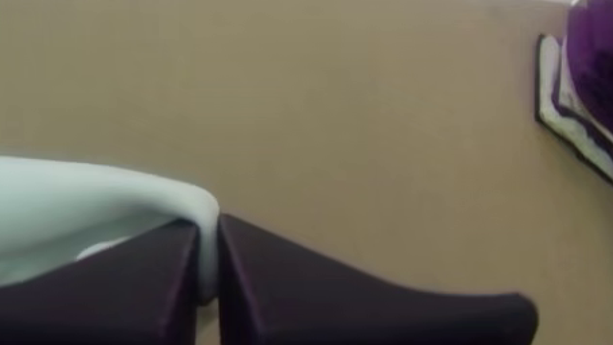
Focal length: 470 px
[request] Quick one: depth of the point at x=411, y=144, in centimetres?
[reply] 52 centimetres.
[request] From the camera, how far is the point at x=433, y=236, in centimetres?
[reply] 48 centimetres.
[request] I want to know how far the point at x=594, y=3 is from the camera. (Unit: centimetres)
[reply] 56 centimetres.
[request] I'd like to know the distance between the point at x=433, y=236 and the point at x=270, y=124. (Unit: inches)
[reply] 8 inches.
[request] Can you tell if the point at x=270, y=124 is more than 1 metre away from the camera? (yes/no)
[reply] No.
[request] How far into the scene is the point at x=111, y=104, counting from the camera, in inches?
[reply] 16 inches.
